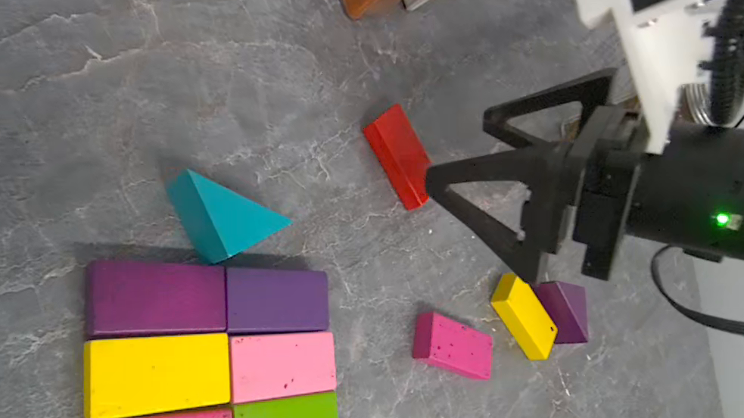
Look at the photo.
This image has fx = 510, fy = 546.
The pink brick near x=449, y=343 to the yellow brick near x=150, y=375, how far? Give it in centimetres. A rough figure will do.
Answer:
19 cm
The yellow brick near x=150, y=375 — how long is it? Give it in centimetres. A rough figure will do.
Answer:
6 cm
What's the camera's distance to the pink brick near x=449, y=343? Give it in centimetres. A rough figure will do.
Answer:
33 cm
